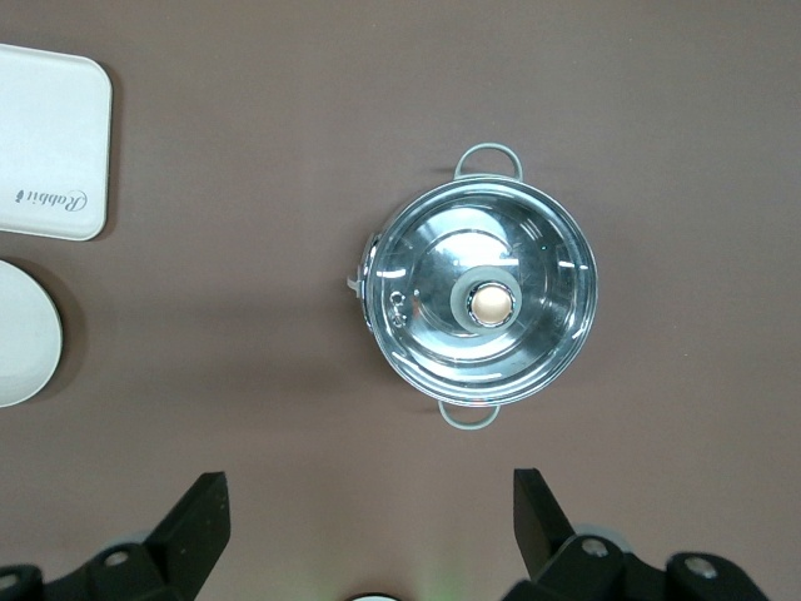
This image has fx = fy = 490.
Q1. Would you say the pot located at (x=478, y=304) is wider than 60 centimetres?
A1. No

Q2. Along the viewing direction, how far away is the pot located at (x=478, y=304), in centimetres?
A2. Approx. 45.5 centimetres

